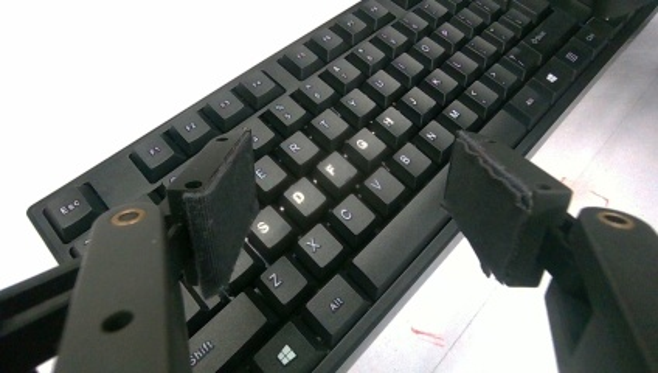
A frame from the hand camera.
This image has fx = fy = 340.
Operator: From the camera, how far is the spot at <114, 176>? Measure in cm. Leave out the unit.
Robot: 14.3
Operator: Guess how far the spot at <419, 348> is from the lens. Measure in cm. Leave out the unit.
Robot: 13.1
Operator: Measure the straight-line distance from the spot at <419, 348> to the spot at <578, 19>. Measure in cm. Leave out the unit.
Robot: 21.7
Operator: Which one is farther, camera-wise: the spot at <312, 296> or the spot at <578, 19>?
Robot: spot at <578, 19>
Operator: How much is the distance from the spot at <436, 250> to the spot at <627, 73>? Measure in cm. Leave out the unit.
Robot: 18.7
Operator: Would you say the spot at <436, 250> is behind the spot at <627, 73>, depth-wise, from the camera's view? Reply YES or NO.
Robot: NO
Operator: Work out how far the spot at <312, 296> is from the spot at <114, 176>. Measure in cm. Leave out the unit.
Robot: 9.8
